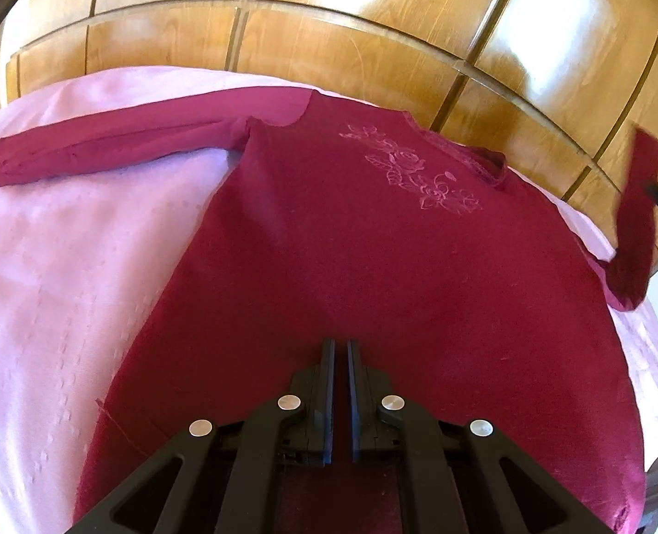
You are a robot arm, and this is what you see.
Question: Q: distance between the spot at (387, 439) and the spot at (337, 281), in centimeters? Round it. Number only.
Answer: 8

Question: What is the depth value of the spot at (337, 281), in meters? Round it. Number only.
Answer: 0.14

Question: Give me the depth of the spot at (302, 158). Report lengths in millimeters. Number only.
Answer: 194

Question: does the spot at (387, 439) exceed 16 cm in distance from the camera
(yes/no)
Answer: no

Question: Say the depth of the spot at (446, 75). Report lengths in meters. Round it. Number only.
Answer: 0.38

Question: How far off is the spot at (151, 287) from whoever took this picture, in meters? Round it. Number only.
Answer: 0.11

